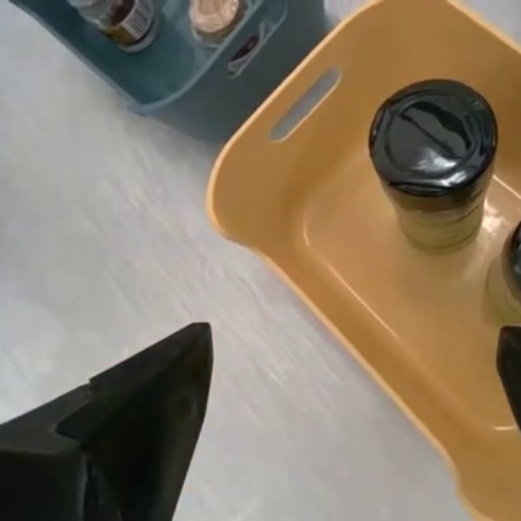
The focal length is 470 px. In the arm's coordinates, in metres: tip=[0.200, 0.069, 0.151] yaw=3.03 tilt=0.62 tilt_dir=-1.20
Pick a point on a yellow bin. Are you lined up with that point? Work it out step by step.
Yellow bin: pixel (323, 275)
Where the gripper would land if it went straight down: (421, 346)
Offset right in the picture ≈ -0.053 m
Offset up in the picture ≈ 0.038 m
Picture right, in the arm's axes = (cos(yaw), sin(yaw)) = (cos(3.03), sin(3.03)) = (-0.994, 0.111)
Picture up, in the arm's axes = (-sin(yaw), cos(yaw)) = (-0.111, -0.994)
Move = offset right × picture right + offset up × picture up = -0.053 × (-0.994, 0.111) + 0.038 × (-0.111, -0.994) = (0.048, -0.044) m
Goal = tip + move = (0.200, 0.069) + (0.048, -0.044) = (0.248, 0.025) m
Length of the move = √(0.048² + (-0.044)²) = 0.065 m
Lined up (within 0.02 m)? 0.065 ≥ 0.02, so no
